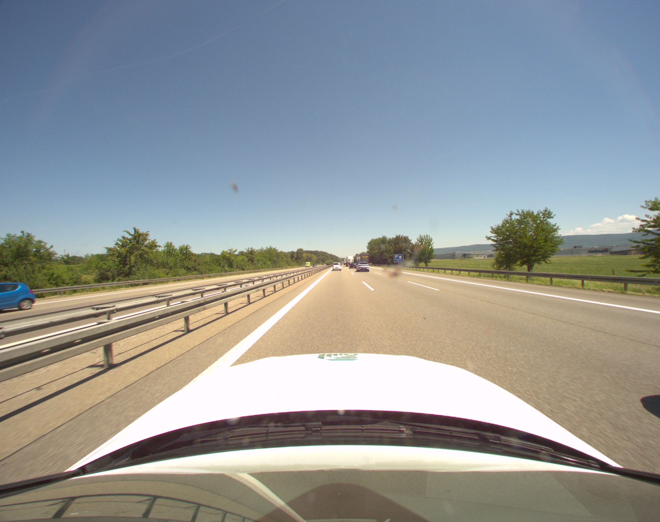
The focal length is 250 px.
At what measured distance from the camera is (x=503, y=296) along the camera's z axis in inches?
416

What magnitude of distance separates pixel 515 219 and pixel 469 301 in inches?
872

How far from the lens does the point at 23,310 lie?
482 inches

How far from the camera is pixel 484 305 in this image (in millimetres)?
8442

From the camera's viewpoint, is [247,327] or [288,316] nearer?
[247,327]

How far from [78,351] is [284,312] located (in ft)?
16.8

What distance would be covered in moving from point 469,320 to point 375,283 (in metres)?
11.3

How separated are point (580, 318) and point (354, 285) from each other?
432 inches

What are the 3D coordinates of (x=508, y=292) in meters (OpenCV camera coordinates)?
(8.32, 1.56, 11.82)

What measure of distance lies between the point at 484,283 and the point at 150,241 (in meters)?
38.1

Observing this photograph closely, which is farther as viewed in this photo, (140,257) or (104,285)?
(140,257)

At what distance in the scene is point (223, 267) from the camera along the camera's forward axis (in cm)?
5471

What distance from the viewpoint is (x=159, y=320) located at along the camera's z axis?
4498 mm

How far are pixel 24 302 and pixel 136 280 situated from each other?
18.8 metres

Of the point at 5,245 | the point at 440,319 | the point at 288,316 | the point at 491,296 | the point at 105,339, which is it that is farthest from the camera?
the point at 5,245

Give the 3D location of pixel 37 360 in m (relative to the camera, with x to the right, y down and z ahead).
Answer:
(-3.20, 1.07, 2.66)

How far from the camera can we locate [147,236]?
31922 mm

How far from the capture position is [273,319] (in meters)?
6.95

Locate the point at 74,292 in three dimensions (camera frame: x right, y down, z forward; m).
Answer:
(-15.36, 1.90, 14.58)

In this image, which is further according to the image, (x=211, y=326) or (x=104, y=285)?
(x=104, y=285)

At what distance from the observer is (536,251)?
24.3 m

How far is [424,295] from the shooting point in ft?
36.2

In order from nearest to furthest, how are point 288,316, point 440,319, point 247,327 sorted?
point 247,327
point 440,319
point 288,316
